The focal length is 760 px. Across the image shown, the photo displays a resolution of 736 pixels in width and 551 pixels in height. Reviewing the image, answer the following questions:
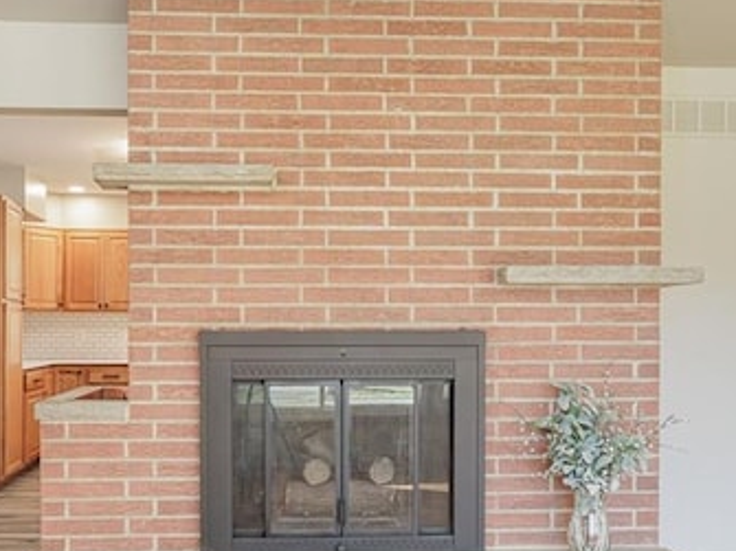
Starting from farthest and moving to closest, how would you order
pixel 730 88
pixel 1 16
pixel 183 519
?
pixel 730 88 > pixel 1 16 > pixel 183 519

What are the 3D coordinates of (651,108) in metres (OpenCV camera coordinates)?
(1.00, -0.59, 2.87)

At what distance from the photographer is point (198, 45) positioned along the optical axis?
2.65 m

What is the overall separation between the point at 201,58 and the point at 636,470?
210cm

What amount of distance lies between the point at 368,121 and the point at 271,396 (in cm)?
102

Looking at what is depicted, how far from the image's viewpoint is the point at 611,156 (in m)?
2.83

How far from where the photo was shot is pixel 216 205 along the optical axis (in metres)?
2.61

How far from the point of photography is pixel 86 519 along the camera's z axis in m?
2.47

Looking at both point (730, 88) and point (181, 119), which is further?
point (730, 88)

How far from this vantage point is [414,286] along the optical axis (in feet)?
8.86

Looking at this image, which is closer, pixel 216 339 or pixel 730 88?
pixel 216 339

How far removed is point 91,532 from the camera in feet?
8.10

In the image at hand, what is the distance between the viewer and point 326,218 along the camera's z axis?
8.76 feet

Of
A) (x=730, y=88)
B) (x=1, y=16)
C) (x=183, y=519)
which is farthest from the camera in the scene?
(x=730, y=88)

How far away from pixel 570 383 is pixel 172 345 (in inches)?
54.7

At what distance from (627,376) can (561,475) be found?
0.45 metres

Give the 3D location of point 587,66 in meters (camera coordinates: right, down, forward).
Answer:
(0.77, -0.73, 2.84)

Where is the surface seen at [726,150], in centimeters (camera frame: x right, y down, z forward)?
(166, -58, 378)

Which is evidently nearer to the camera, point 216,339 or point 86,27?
point 216,339

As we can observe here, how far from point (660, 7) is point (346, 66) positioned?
3.77 ft

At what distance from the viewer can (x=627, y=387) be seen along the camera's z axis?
278 centimetres

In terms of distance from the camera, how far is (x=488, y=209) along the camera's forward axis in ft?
9.05

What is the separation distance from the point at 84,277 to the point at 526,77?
5122 mm
